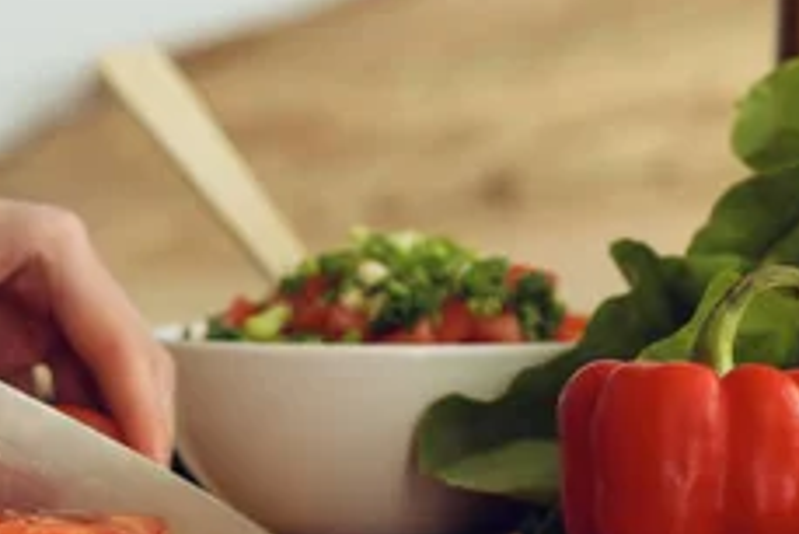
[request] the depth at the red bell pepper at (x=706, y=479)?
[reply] About 1462 mm.
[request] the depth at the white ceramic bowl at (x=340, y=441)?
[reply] About 1667 mm.
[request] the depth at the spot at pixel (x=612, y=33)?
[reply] About 2495 mm.
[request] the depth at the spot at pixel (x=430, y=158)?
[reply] About 2489 mm.
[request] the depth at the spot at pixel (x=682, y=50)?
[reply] About 2488 mm.
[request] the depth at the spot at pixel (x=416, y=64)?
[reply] About 2499 mm.
